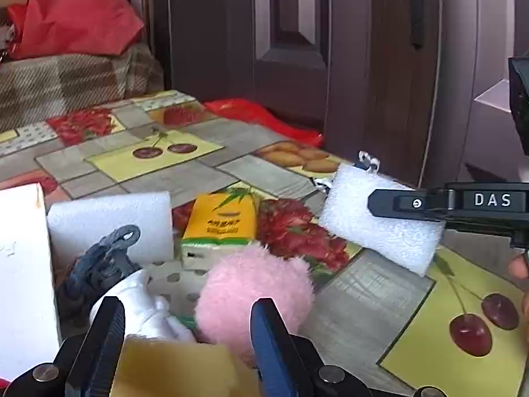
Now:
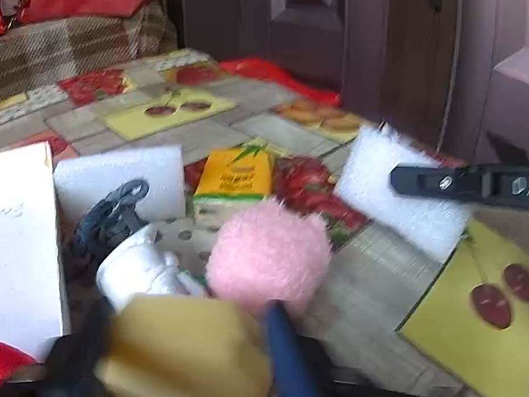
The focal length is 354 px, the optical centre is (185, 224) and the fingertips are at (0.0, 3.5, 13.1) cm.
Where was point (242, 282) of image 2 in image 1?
[230, 323]
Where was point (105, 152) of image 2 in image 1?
[96, 194]
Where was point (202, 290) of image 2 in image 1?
[189, 334]
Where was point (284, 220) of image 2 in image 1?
[269, 264]
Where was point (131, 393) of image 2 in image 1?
out of view
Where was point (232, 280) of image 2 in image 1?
[221, 322]
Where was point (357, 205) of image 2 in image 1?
[339, 234]
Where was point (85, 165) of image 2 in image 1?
[78, 209]
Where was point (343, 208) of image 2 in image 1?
[324, 249]
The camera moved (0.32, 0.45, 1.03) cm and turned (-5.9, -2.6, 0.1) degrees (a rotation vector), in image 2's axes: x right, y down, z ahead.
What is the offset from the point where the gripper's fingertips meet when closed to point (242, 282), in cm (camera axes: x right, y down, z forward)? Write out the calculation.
In image 1: (230, 323)
Lens distortion: small
Without the rotation = (230, 323) rotated by (5.9, 2.6, -0.1) degrees = (245, 285)
Parallax in x = 245 − 242 = 3 px, too small to triangulate
Estimated depth ≈ 15.7 cm
Right of the camera = (x − centre x) × depth / focal length = (242 − 185) × 15.7 / 354 = 2.5 cm
Down from the camera = (y − centre y) × depth / focal length = (282 − 224) × 15.7 / 354 = 2.6 cm
From the fingertips = (right, down, depth) − fingertips = (2.5, 2.6, 15.7) − (0.0, 3.5, 13.1) = (2.5, -0.9, 2.6) cm
Would closing now pinch that exact spot? no
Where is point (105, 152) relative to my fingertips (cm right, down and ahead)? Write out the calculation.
In image 1: (96, 194)
Lens distortion: small
Without the rotation = (96, 194) rotated by (5.9, 2.6, -0.1) degrees = (112, 157)
Parallax in x = 112 − 105 = 7 px, too small to triangulate
Estimated depth ≈ 35.3 cm
Right of the camera ≈ -8.3 cm
Down from the camera ≈ -7.4 cm
From the fingertips = (right, down, depth) − fingertips = (-8.3, -7.4, 35.3) − (0.0, 3.5, 13.1) = (-8.3, -10.9, 22.2) cm
Would closing now pinch that exact spot? no
